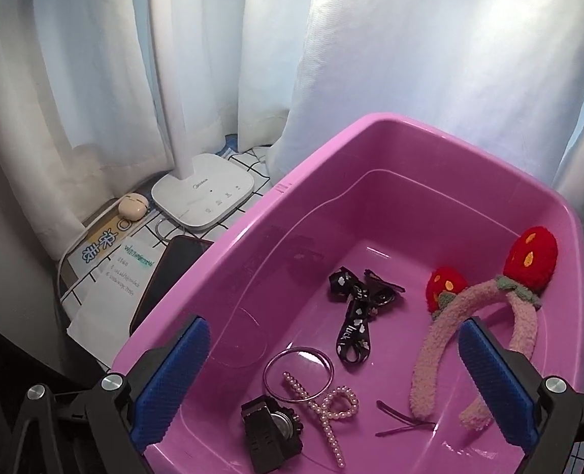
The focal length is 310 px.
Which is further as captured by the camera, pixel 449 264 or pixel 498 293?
pixel 449 264

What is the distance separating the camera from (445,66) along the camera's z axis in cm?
29.0

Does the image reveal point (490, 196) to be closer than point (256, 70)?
Yes

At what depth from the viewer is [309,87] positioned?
0.294 m

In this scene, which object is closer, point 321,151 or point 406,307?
point 321,151

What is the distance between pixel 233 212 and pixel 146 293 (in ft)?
0.560

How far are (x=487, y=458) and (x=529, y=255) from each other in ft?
0.606

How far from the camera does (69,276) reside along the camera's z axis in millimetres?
384

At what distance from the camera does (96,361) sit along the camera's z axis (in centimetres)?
31.1

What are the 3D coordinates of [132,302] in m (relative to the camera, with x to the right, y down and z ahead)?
(-0.211, 0.085, 0.365)

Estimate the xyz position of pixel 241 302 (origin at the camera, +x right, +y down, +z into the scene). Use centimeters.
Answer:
(-3.7, 4.8, 22.3)

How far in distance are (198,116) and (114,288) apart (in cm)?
29.4

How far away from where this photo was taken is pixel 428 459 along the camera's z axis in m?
0.239

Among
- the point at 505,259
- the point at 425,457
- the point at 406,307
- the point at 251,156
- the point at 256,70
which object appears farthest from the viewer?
the point at 251,156

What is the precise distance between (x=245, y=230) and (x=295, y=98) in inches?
7.48

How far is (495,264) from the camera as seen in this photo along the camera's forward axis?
1.027 ft

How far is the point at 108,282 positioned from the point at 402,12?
19.51 inches

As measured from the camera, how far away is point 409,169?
320 mm

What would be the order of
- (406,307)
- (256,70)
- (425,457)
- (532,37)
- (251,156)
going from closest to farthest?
(532,37), (425,457), (406,307), (256,70), (251,156)

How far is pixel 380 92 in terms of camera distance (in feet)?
1.092

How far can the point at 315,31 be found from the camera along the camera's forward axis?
246 millimetres

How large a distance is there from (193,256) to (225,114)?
0.913 feet

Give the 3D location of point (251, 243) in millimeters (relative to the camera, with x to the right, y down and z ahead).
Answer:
(-27, 4, 204)
